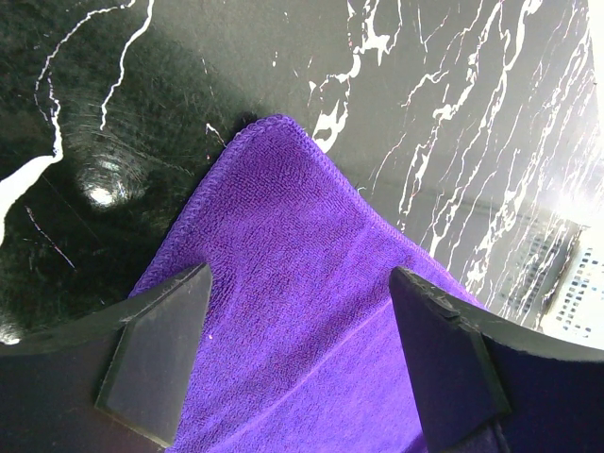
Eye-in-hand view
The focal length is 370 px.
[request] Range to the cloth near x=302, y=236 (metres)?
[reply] approximately 0.181 m
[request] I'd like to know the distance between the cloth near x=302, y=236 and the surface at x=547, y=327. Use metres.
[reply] approximately 0.606 m
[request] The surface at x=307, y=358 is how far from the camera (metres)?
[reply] approximately 0.210 m
